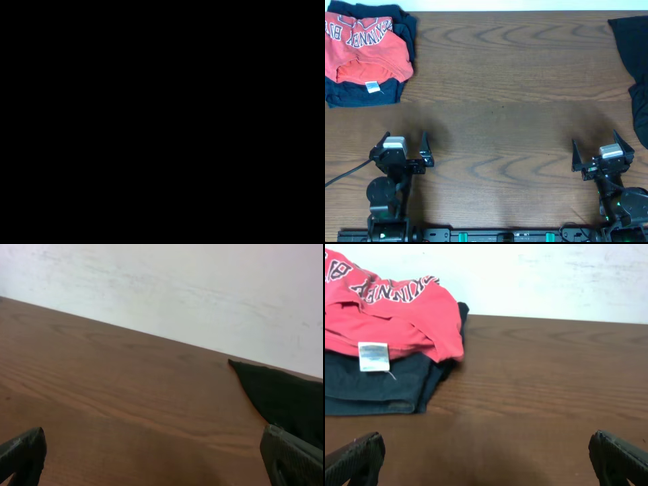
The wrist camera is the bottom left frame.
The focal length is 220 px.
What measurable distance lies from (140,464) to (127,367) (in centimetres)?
22.2

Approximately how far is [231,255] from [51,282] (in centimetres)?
47.9

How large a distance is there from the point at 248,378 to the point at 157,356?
0.22 meters

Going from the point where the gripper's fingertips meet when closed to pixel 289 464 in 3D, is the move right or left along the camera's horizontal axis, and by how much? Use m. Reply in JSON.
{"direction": "right", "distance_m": 0.050}

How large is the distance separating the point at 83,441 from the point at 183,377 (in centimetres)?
24.8

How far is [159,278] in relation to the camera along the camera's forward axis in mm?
553

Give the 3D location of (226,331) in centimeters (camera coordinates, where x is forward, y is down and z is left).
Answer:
(59.2, -9.1, -17.3)

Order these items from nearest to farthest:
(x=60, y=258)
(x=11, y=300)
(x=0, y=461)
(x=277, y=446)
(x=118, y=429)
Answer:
(x=0, y=461)
(x=277, y=446)
(x=118, y=429)
(x=60, y=258)
(x=11, y=300)

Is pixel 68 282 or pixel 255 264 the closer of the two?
pixel 255 264

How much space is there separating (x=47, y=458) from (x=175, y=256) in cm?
49.2

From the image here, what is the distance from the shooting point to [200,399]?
1.360 feet

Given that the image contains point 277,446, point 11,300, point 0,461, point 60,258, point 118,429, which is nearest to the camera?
point 0,461

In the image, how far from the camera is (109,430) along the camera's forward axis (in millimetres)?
305

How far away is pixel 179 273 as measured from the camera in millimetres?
542

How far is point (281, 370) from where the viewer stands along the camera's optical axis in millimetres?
608

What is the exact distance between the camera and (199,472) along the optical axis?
28.1cm

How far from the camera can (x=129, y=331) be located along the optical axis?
0.61m

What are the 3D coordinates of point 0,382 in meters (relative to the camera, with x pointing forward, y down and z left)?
(0.335, 0.029, 0.257)

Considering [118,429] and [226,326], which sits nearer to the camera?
[118,429]

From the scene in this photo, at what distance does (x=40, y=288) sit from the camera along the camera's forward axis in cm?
60.6

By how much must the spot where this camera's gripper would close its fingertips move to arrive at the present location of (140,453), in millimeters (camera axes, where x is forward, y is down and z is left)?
(191, 82, 23)

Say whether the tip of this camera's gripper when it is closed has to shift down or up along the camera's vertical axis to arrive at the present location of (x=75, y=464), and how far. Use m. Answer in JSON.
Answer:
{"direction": "down", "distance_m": 0.083}

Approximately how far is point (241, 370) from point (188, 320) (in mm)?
187

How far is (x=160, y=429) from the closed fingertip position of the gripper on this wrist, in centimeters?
24.1

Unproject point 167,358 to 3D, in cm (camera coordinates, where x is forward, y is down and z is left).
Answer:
(52.2, -1.5, -1.5)

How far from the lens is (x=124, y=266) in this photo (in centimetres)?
55.0

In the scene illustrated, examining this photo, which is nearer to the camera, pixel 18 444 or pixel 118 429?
pixel 18 444
